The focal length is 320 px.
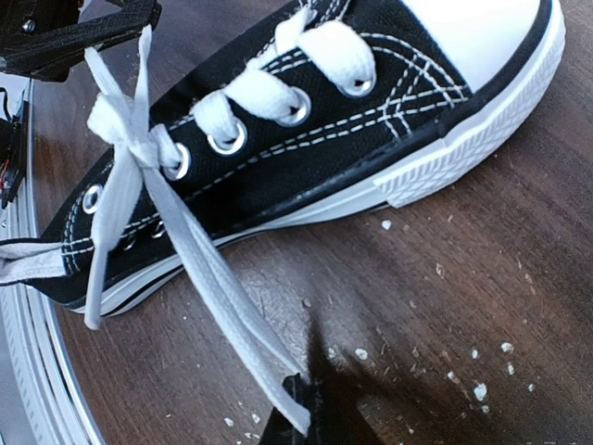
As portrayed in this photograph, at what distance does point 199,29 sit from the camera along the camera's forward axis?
0.168 m

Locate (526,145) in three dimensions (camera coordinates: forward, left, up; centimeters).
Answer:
(8.3, -7.5, 2.5)

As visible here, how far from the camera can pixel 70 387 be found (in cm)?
15.2

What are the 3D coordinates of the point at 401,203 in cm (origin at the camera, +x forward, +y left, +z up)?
(8.5, -2.8, 0.5)

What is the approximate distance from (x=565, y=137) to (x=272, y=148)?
0.318 feet

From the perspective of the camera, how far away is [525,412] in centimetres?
6.6

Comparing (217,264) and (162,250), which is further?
(162,250)

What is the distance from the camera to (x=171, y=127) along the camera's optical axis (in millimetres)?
74

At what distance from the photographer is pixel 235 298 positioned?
79 mm

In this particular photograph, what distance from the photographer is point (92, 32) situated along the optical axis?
0.102 m

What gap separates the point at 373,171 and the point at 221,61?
0.072m

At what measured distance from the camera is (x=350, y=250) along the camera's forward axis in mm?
101

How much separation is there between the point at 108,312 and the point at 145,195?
0.290ft

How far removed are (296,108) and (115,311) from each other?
0.130 m

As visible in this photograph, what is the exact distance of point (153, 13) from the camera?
112 mm

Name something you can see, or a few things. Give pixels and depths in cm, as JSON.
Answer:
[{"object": "knot", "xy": [139, 141], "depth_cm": 7.0}]

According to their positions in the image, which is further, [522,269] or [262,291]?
[262,291]
